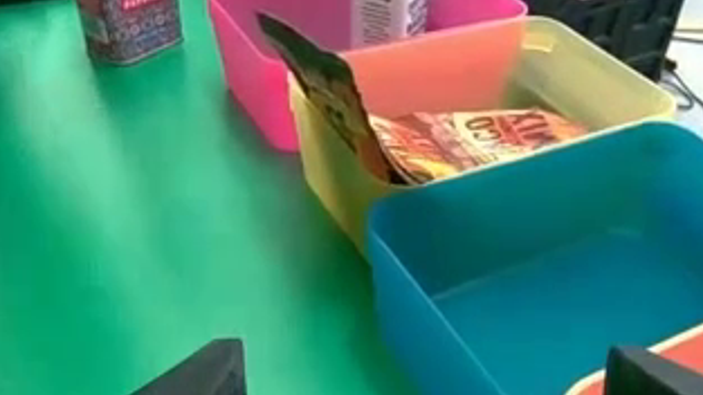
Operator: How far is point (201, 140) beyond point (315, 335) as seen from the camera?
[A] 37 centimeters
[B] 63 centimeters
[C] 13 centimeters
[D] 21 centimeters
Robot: C
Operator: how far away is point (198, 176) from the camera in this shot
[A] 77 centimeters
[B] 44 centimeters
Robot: B
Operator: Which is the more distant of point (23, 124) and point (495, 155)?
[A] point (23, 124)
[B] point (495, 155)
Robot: A
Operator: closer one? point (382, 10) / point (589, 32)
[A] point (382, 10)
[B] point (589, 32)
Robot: A
